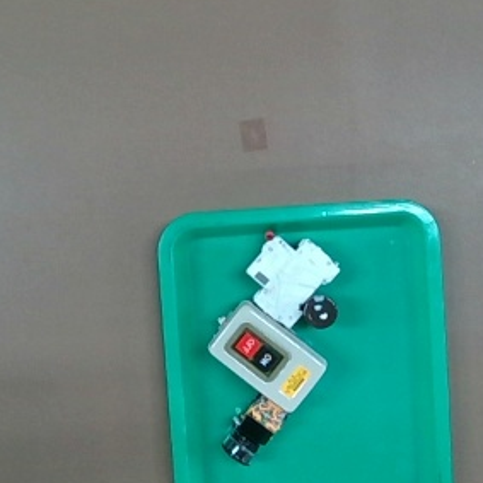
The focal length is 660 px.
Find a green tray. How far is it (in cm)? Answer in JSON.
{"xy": [364, 453], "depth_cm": 65.0}
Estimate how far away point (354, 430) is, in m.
0.650
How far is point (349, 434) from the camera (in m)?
0.650
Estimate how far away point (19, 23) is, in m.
0.629
